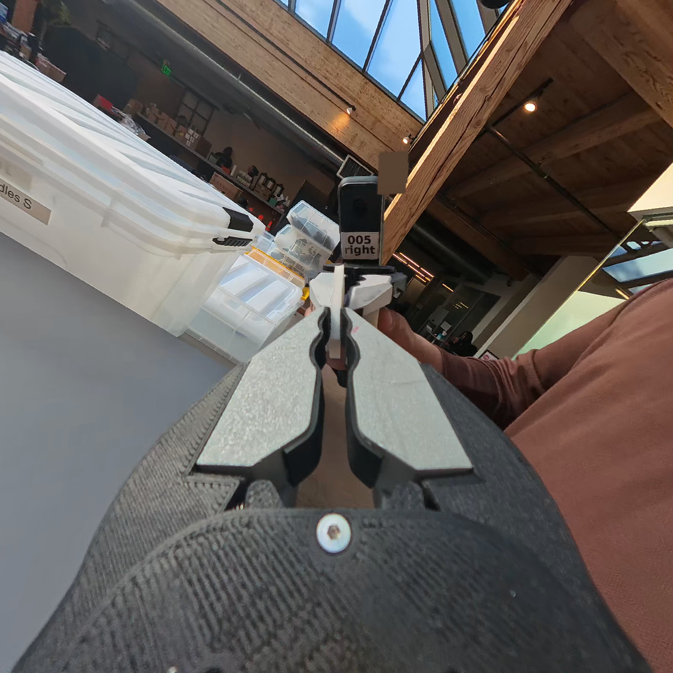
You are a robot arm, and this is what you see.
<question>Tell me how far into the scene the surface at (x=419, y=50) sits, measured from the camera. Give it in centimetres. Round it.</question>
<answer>475 centimetres</answer>
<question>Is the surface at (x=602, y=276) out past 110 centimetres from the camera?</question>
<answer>Yes</answer>
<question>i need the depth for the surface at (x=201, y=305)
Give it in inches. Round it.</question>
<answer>30 inches</answer>
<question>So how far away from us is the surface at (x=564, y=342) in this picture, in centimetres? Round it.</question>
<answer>37 centimetres</answer>
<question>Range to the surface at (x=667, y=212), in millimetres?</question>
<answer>1678 millimetres</answer>
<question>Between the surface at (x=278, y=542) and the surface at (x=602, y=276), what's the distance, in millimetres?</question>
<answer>2586 millimetres</answer>
